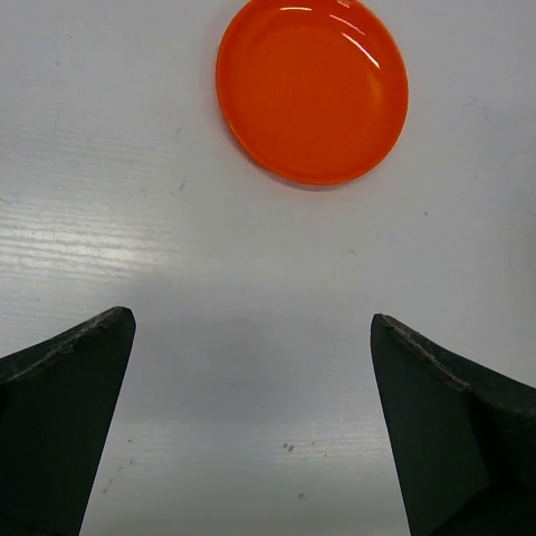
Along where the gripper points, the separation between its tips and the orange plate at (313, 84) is 249 mm.
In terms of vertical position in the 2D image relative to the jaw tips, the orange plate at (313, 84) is further up.
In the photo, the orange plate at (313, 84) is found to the right of the gripper.
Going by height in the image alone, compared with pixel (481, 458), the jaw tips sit higher.
